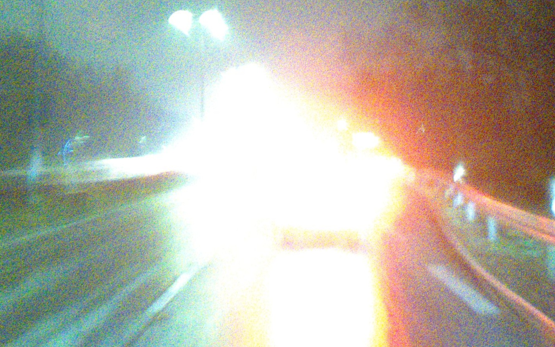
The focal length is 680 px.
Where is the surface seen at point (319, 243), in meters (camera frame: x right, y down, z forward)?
(0.71, 1.13, 11.44)

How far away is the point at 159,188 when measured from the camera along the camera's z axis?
27895mm

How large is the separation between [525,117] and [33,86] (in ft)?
68.6

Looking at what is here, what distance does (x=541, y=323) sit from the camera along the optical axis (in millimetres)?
6270

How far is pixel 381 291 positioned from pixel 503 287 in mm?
1549

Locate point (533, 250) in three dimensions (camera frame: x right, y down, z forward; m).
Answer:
(4.08, 1.17, 10.60)

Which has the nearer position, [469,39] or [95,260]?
[95,260]

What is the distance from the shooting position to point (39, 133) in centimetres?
1726

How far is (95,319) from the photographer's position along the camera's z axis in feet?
20.8

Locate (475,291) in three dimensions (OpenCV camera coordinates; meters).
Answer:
(2.26, 1.28, 7.63)

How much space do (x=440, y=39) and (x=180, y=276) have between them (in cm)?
2287

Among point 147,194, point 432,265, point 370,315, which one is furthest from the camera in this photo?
point 147,194

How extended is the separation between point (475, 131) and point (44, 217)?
1941 centimetres

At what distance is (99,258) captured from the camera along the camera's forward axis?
10083mm

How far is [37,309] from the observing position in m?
6.80

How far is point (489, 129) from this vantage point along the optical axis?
28.4 m

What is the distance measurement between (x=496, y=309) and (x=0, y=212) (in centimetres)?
1123

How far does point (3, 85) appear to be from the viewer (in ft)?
153

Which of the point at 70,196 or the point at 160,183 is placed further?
the point at 160,183

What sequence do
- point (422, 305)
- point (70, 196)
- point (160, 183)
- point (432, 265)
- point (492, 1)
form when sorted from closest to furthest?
point (422, 305) < point (432, 265) < point (70, 196) < point (492, 1) < point (160, 183)

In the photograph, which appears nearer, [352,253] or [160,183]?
[352,253]

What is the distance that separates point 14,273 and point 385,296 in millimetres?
4763

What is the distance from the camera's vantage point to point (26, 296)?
24.7 ft
